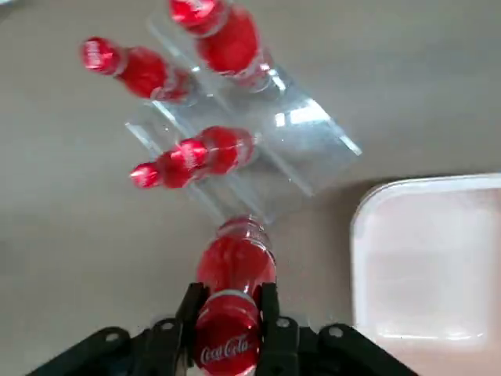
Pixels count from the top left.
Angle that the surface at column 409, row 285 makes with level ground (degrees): 0°
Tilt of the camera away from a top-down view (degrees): 16°
